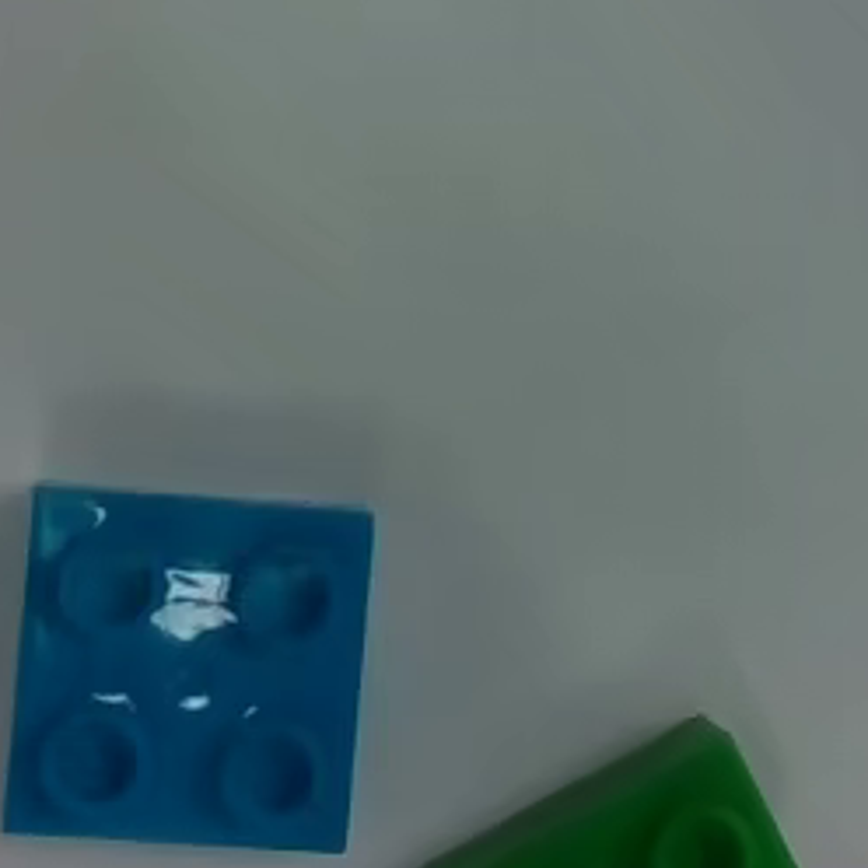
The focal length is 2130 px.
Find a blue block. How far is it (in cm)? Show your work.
Pixel: (190, 666)
Edges: (172, 843), (198, 494)
Size in pixels = sqrt((198 - 172)**2 + (843 - 494)**2) = 350 px
True size ~ 3.1 cm
Depth = focal length * true size / size in pixels = 2130 * 3.1 / 350 = 18.9 cm
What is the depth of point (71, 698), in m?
0.19
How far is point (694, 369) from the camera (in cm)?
20.3
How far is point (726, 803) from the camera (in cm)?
19.5
